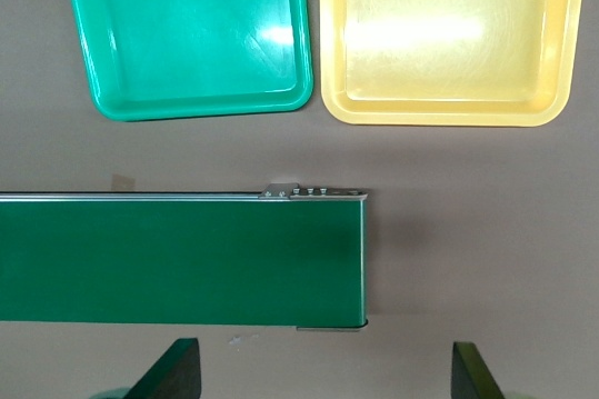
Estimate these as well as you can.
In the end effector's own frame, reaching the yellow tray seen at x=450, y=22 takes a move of 4 in to the right, 8 in up and 13 in forward.
